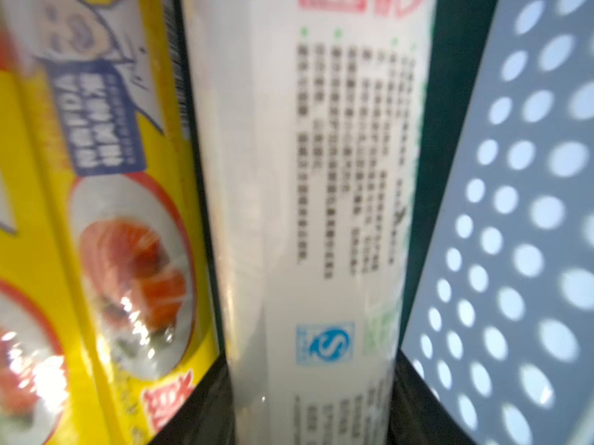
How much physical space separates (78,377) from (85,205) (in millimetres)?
65

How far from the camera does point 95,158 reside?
0.235 ft

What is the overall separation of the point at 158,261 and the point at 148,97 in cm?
4.7

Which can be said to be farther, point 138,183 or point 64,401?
point 64,401

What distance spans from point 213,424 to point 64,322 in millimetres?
63

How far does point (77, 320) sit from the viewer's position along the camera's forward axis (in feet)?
0.307

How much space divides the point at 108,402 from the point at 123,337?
1.24 inches

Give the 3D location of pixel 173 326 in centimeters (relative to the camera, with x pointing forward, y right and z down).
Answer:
(9.2, -4.3, 3.4)

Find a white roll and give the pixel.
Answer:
(307, 192)

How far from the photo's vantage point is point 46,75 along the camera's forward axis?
0.217 feet

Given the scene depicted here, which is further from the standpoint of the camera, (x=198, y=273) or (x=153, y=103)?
(x=198, y=273)

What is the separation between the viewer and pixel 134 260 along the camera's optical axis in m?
0.081

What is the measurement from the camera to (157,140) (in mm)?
79

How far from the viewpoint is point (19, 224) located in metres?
0.082

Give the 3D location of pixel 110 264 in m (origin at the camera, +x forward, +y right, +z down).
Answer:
(0.081, -0.057, 0.012)

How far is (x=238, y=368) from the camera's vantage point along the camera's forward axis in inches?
2.60

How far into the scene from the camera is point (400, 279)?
67 mm

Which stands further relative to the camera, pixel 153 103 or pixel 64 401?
pixel 64 401
